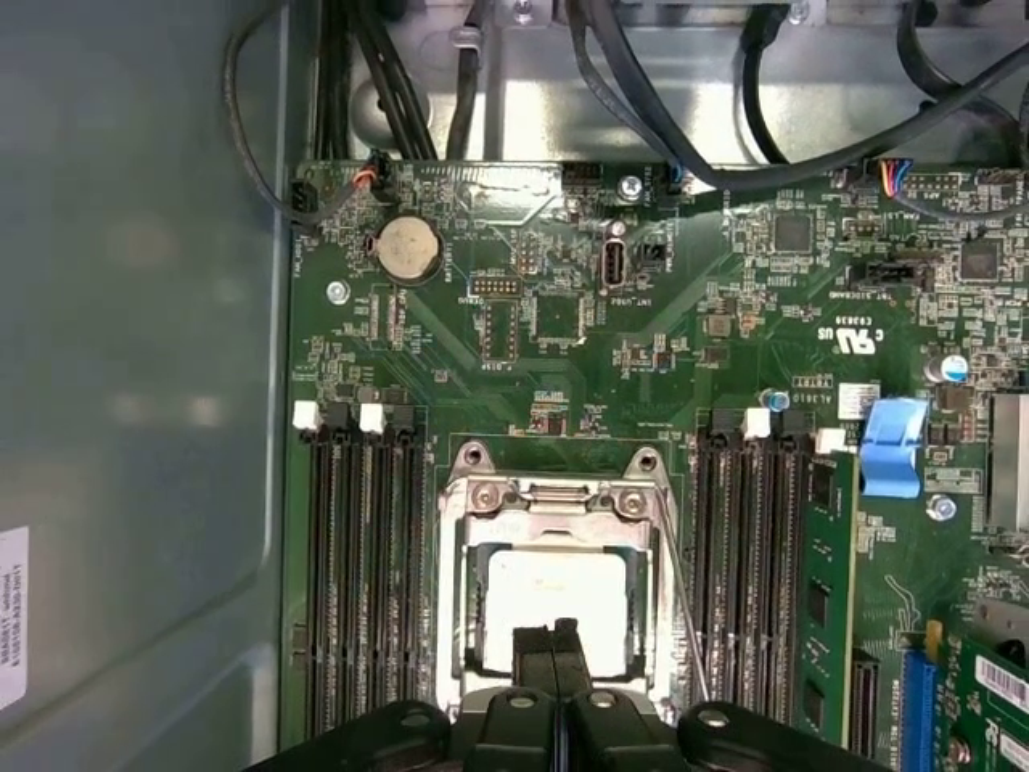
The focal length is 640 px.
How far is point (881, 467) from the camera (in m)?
0.196
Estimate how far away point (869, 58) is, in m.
0.214
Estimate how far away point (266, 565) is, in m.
0.203
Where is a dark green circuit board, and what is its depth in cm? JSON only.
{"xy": [815, 293], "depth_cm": 20.1}
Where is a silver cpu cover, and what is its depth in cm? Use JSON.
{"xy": [537, 547], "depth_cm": 20.0}
